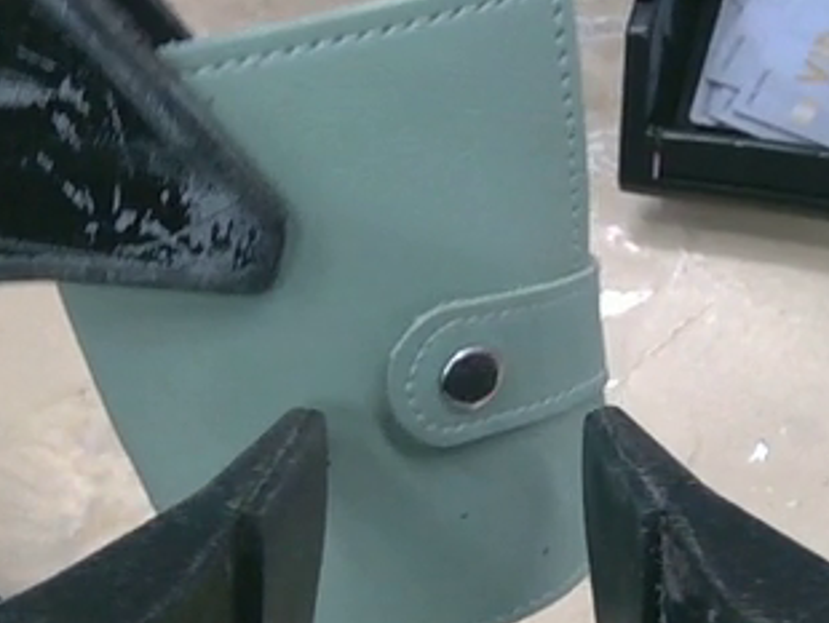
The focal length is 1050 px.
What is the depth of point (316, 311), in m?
0.145
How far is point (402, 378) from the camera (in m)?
0.151
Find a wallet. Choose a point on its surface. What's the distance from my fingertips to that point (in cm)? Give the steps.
Where the fingertips would meet: at (453, 430), depth: about 15.0 cm
Wallet: at (418, 124), depth: about 13.6 cm
Forward = object depth - fingertip depth = 13.6 - 15.0 = -1.4 cm
Right of the fingertips: about -0.4 cm
Down from the fingertips: about -4.1 cm
Distance = sqrt(forward^2 + right^2 + down^2) = sqrt((-1.4)^2 + (-0.4)^2 + (-4.1)^2) = 4.4 cm
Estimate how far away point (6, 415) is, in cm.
49.8
